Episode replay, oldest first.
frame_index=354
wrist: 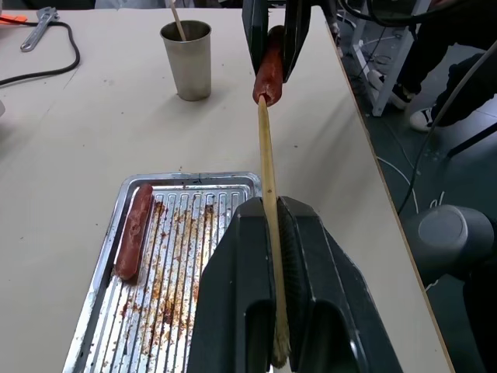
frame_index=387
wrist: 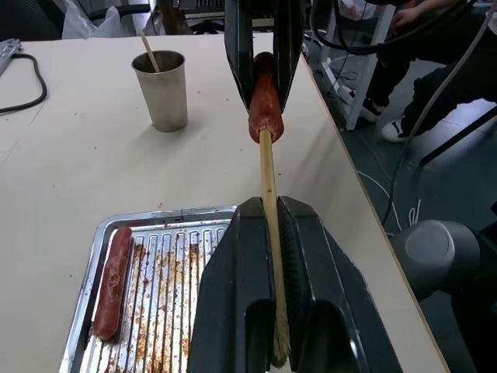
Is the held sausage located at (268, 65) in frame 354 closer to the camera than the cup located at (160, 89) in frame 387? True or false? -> True.
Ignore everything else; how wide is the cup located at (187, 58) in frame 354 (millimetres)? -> 53mm.
